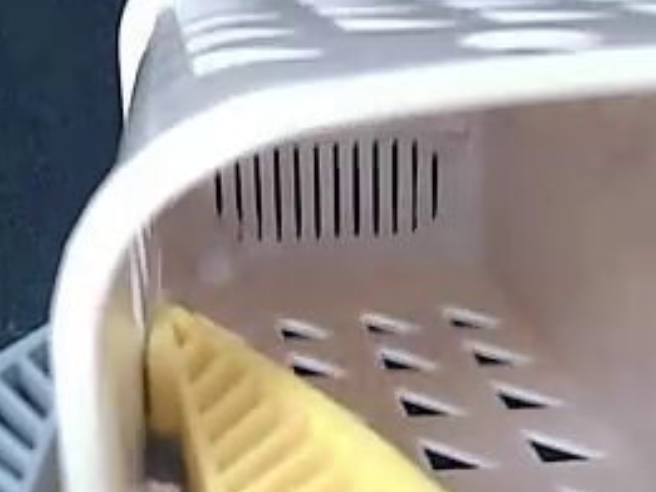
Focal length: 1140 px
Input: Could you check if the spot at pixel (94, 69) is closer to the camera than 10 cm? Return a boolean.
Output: false
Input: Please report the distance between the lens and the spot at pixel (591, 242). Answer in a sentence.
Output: The distance between the lens and the spot at pixel (591, 242) is 20 cm.
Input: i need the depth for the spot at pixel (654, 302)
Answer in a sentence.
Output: The camera's distance to the spot at pixel (654, 302) comes out to 18 cm.
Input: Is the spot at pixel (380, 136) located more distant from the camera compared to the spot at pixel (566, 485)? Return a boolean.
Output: true
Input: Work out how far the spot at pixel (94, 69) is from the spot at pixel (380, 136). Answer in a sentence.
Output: The direct distance between the spot at pixel (94, 69) and the spot at pixel (380, 136) works out to 6 cm.
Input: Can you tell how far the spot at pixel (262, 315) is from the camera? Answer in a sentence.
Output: The camera's distance to the spot at pixel (262, 315) comes out to 21 cm.
